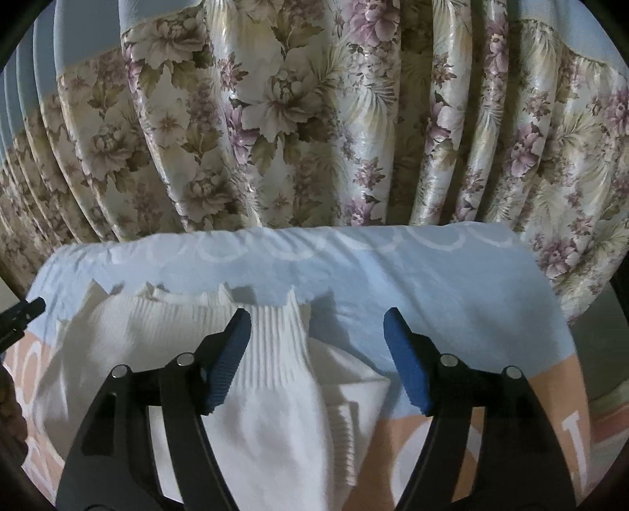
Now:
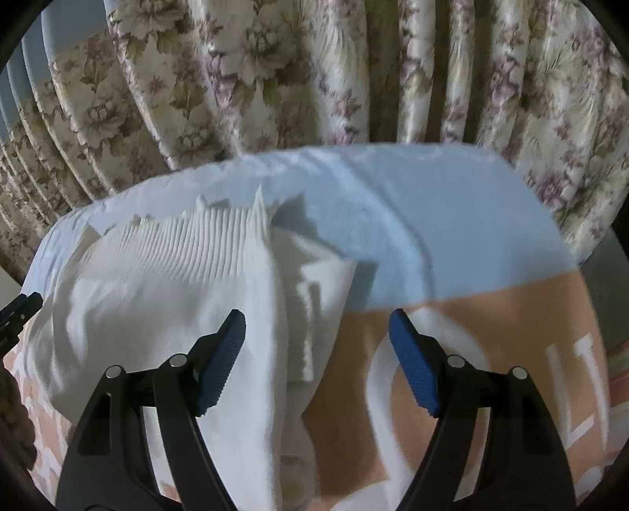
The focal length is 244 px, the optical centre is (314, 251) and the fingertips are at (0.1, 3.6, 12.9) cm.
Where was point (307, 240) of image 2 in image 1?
[343, 355]
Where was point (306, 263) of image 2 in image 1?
[344, 382]
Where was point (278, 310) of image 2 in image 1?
[325, 432]
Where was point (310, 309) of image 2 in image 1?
[351, 427]
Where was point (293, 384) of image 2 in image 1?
[339, 487]
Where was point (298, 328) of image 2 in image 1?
[341, 443]
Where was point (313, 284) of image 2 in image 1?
[352, 404]
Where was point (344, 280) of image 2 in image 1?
[379, 399]
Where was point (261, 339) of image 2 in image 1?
[313, 460]
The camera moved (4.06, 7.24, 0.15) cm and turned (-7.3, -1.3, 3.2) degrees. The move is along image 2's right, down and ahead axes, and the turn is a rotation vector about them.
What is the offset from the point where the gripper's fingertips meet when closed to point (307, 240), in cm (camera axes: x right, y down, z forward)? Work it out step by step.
Same point in image 1: (343, 355)
Lens distortion: too large to triangulate
Estimated depth ~ 21.0 cm
Right of the camera = (x - centre x) * depth / focal length = (307 - 314) * 21.0 / 244 = -0.6 cm
Down from the camera = (y - centre y) * depth / focal length = (240 - 251) * 21.0 / 244 = -0.9 cm
From the fingertips = (right, down, depth) - fingertips = (-0.6, -0.9, 21.0) - (0.1, 3.6, 12.9) = (-0.7, -4.5, 8.1) cm
Between the fingers? no
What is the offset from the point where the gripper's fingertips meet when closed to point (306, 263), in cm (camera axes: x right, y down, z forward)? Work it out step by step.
Same point in image 1: (344, 382)
Lens distortion: too large to triangulate
Estimated depth ~ 19.3 cm
Right of the camera = (x - centre x) * depth / focal length = (306 - 314) * 19.3 / 244 = -0.6 cm
Down from the camera = (y - centre y) * depth / focal length = (263 - 251) * 19.3 / 244 = 0.9 cm
From the fingertips = (right, down, depth) - fingertips = (-0.6, 0.9, 19.3) - (0.1, 3.6, 12.9) = (-0.7, -2.7, 6.4) cm
Between the fingers? no
